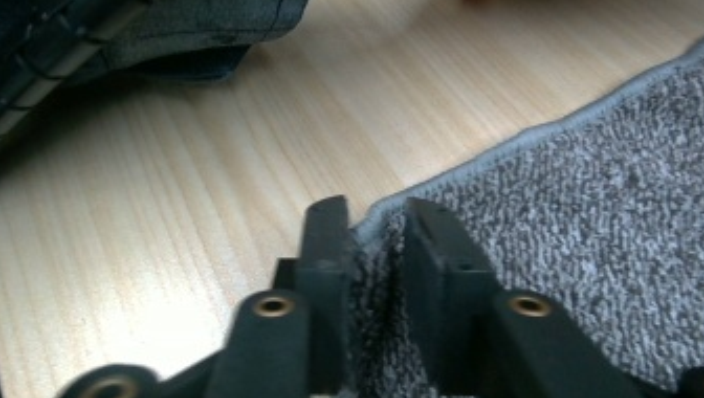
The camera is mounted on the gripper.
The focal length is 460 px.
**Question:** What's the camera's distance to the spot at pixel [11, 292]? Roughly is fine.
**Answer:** 4 inches

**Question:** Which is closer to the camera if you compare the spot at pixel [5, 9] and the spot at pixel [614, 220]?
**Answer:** the spot at pixel [5, 9]

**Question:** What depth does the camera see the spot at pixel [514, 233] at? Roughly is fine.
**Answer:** 5 inches

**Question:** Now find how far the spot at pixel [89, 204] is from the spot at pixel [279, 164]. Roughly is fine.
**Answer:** 2 inches

